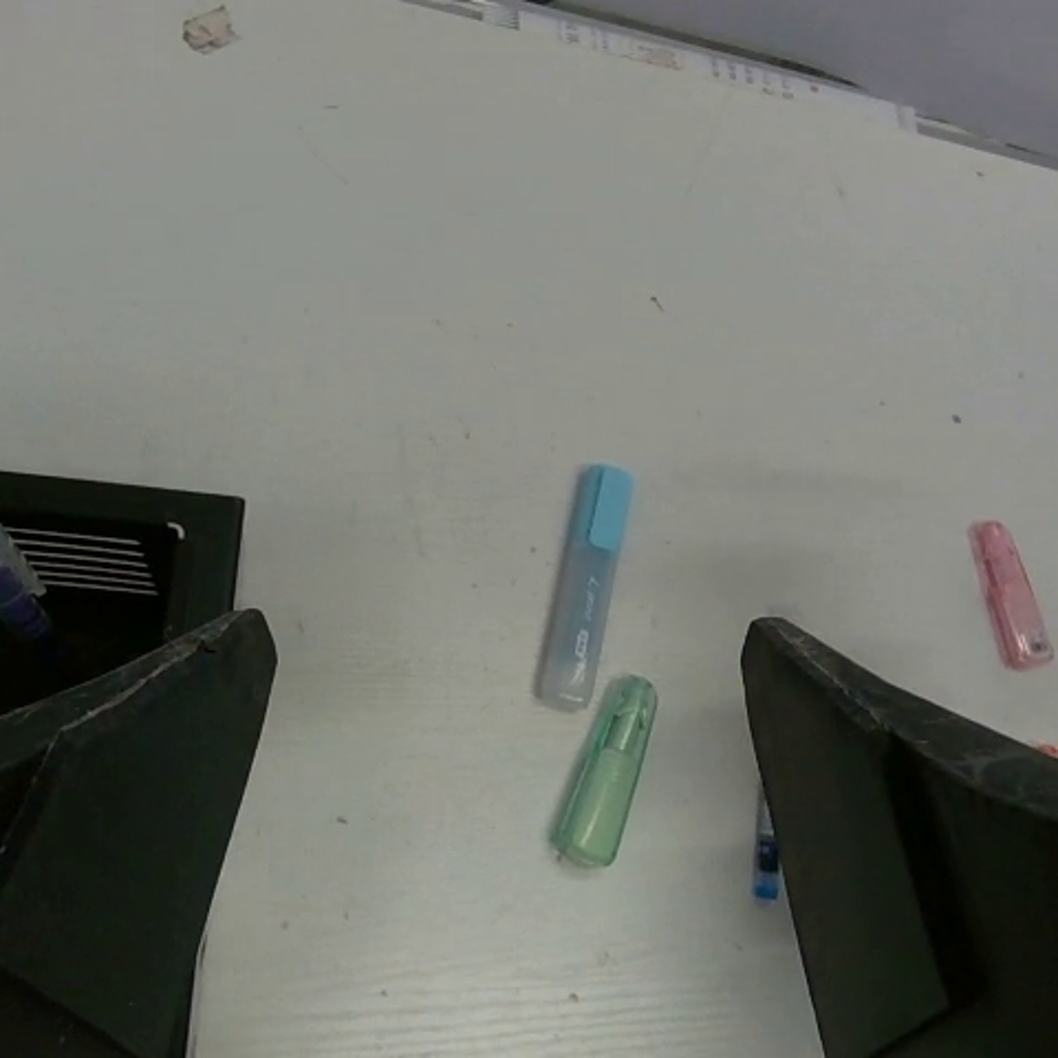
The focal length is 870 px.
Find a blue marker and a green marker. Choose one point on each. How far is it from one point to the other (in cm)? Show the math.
Blue marker: pixel (583, 583), depth ≈ 40.0 cm
Green marker: pixel (607, 772), depth ≈ 37.8 cm
Gap across the image ≈ 8.2 cm
Depth gap = 40.0 - 37.8 = 2.2 cm
Distance = sqrt(gap across the image^2 + depth gap^2) = sqrt(8.2^2 + 2.2^2) = 8.5 cm
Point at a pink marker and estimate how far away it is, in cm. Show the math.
Location: (1010, 591)
Edges: (987, 520), (1031, 668)
Span in pixels = sqrt((1031 - 987)^2 + (668 - 520)^2) = 154 px
Physical span ≈ 8.6 cm
Distance = focal length * physical span / span in pixels = 870 * 8.6 / 154 = 48.6 cm
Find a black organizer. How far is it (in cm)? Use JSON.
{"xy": [87, 538], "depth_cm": 23.9}
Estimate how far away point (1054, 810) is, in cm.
6.6
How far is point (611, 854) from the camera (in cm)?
36.9
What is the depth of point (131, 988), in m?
0.102
